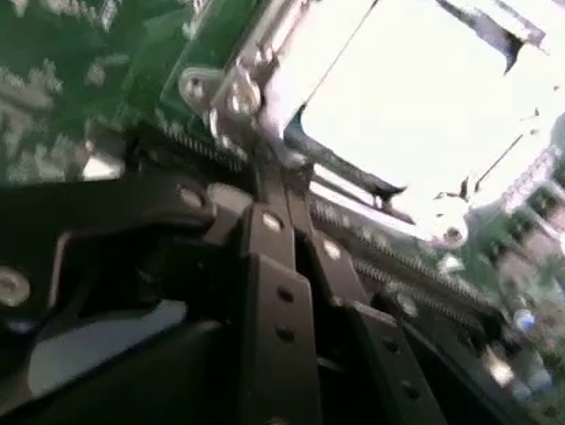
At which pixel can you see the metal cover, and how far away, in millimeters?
[270,21], 137 millimeters

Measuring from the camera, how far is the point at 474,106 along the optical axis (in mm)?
151

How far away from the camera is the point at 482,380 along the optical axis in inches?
4.16

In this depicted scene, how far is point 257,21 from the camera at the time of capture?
13.9cm

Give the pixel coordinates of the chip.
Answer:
(406, 82)

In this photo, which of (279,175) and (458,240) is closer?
(279,175)

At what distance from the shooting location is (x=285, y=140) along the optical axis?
0.505 feet

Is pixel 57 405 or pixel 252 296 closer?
pixel 57 405

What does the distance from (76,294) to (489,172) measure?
125 mm

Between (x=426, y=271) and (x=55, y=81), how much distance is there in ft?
0.434

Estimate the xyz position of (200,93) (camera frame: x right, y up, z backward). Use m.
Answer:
(-0.023, 0.033, -0.150)

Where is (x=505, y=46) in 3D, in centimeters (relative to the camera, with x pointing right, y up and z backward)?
(5.7, 4.3, -14.5)

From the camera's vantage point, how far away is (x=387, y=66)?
143 mm

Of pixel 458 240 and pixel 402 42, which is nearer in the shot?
pixel 402 42

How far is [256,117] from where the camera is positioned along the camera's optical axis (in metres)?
0.149

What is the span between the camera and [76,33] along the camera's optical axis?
0.140 m

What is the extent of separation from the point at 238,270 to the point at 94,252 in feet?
0.084

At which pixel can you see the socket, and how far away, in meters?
[243, 89], 0.145 meters

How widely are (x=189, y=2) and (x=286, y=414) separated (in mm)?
109

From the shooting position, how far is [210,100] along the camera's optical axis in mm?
151
